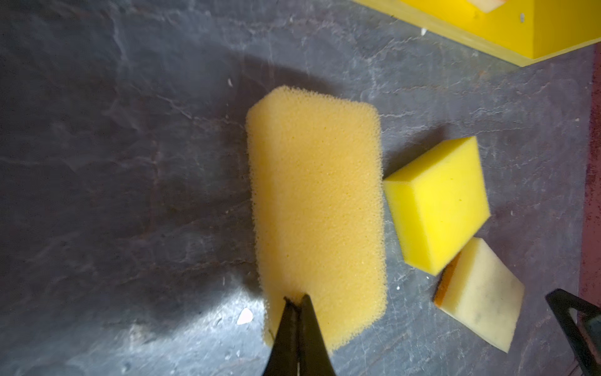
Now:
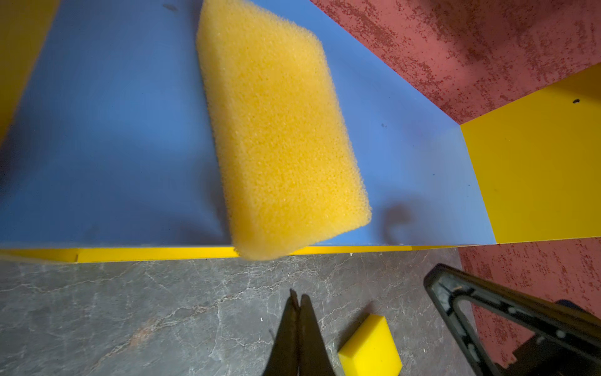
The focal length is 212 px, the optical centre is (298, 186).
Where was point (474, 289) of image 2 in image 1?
moved
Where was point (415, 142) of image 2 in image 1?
out of view
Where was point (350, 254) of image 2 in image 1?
[422, 31]
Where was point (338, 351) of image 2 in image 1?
[383, 179]
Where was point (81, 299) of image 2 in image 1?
out of view
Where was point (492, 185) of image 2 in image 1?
out of view
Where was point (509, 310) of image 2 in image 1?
moved
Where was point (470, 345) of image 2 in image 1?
moved
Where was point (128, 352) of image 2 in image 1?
out of view
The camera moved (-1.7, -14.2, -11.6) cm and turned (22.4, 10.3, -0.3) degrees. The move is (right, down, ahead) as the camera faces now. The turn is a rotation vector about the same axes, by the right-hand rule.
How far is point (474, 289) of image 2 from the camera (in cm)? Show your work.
Match in image 1: it moved, so can't triangulate
Estimated depth ≈ 11.0 cm
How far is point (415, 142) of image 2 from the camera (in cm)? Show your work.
Match in image 1: out of view, so can't triangulate
Estimated depth ≈ 24.6 cm
